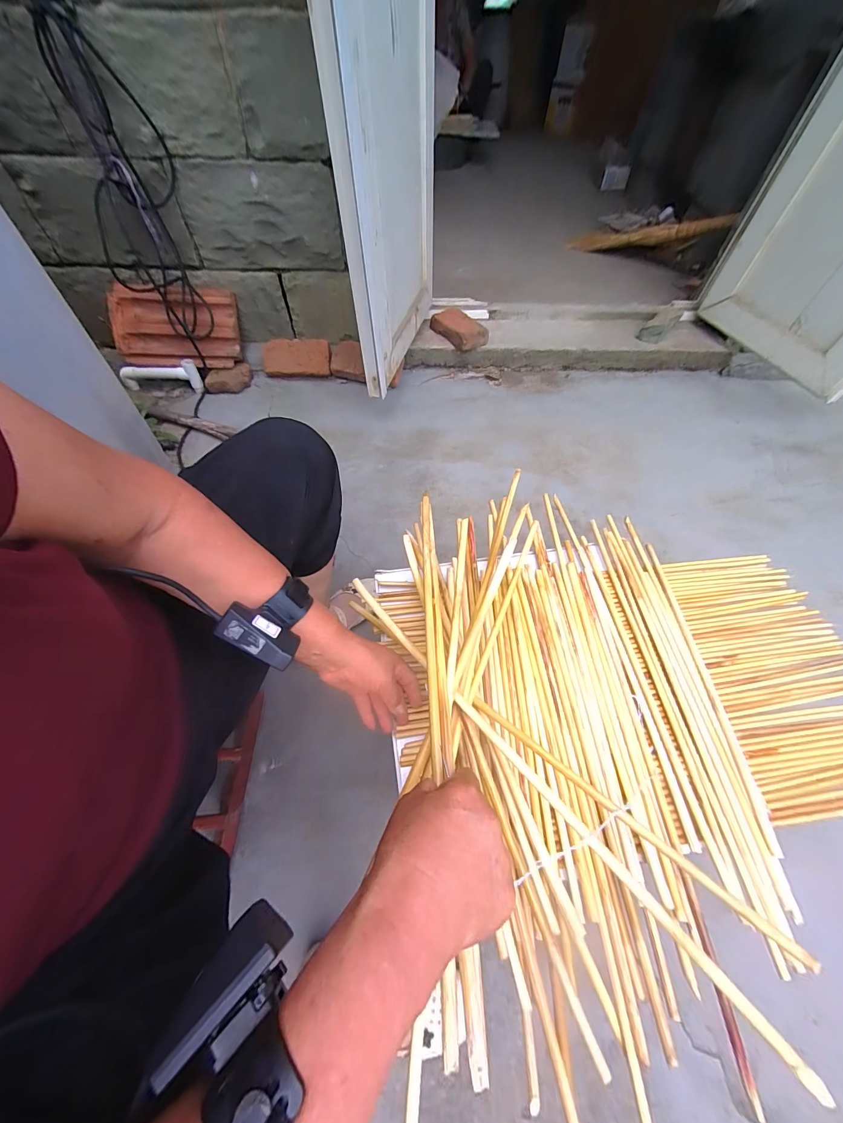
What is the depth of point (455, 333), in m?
1.271
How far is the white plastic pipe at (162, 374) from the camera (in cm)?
122.4
